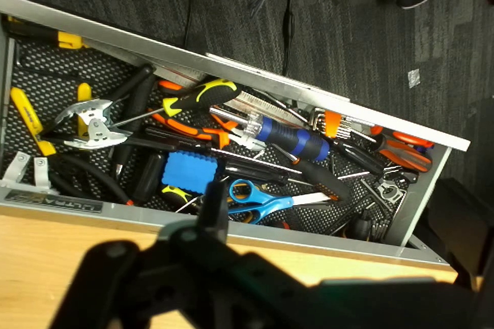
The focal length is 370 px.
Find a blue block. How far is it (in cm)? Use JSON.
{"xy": [189, 171], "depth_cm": 43.8}
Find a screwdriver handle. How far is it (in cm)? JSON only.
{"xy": [216, 92], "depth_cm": 40.4}
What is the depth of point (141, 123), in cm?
41.4
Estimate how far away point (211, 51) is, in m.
1.08
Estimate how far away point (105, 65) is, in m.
0.39
